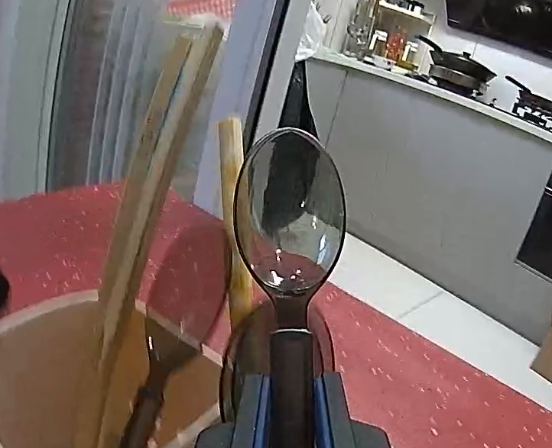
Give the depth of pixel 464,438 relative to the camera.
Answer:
Depth: 1.1 feet.
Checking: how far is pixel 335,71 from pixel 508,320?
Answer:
Somewhere around 4.5 feet.
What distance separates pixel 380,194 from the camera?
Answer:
I'd say 6.9 feet.
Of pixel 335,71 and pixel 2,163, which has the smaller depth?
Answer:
The nearer one is pixel 2,163.
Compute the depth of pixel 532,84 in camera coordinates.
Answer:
It's 6.4 feet away.
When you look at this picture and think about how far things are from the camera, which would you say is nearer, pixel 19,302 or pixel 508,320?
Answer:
Pixel 19,302.
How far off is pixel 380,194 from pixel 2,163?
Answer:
approx 5.1 feet
